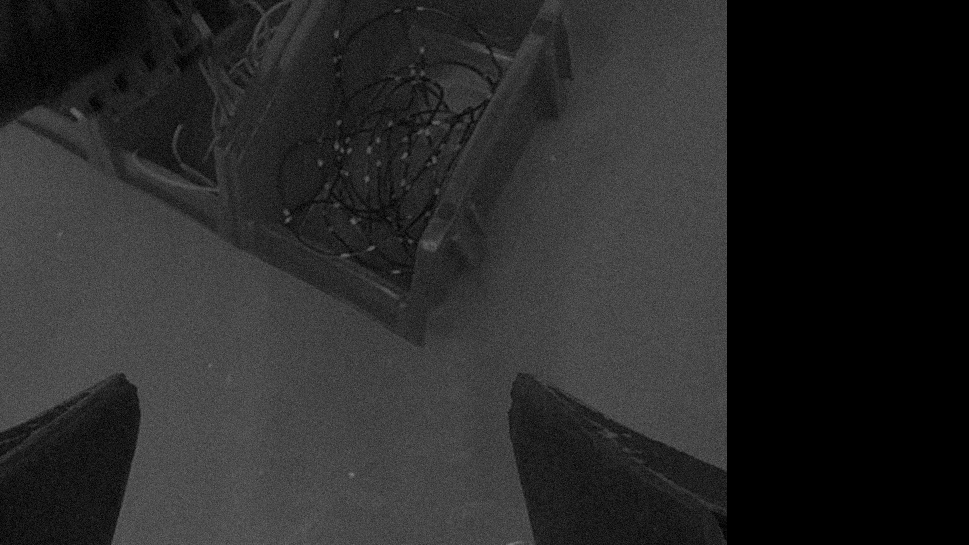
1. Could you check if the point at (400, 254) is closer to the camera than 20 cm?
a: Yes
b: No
b
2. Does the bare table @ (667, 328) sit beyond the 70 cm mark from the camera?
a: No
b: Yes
a
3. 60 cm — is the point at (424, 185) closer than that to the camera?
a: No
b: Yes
b
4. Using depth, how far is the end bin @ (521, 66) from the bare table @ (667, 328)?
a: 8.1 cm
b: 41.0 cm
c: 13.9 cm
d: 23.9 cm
c
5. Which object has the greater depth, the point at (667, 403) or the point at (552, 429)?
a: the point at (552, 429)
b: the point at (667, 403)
b
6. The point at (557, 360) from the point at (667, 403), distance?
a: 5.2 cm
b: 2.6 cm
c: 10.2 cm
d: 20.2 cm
a
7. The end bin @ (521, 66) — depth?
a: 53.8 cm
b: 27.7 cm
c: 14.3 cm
b
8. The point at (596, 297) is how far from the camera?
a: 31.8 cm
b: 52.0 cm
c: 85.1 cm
a
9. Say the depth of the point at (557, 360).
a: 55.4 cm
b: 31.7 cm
b
